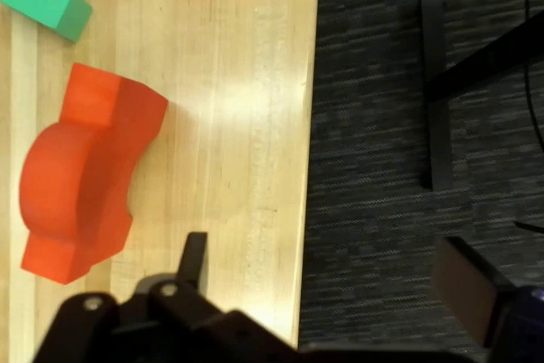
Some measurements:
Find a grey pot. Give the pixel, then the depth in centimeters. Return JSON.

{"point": null, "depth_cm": null}

Give the pixel coordinates of an arch. Return JSON.

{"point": [91, 99]}

